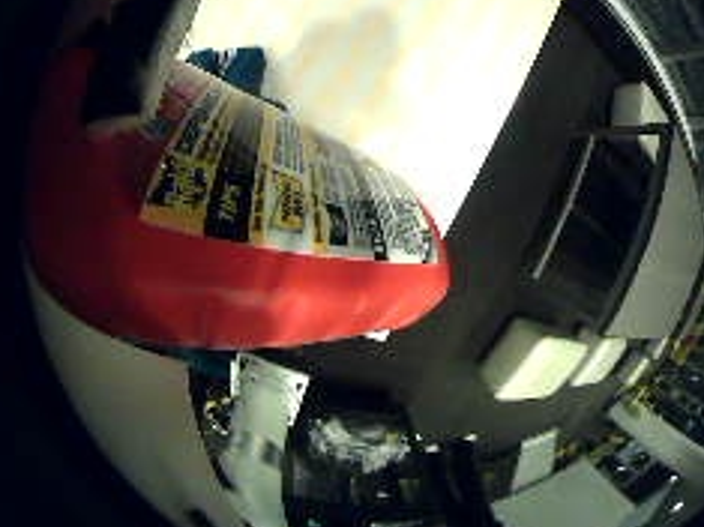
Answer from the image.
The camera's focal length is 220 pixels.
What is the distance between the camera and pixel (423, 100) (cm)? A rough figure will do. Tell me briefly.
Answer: Somewhere near 27cm.
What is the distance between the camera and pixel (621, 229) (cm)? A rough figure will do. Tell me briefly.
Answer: Somewhere near 89cm.
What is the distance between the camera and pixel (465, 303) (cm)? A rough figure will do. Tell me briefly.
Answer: Somewhere near 114cm.
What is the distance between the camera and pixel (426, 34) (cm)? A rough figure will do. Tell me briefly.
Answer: Somewhere near 23cm.
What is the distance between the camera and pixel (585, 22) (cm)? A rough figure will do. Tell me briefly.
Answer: Somewhere near 31cm.
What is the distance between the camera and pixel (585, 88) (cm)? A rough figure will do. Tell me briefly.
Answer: Somewhere near 57cm.
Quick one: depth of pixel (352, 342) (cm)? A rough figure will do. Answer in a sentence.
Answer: The depth is 127cm.
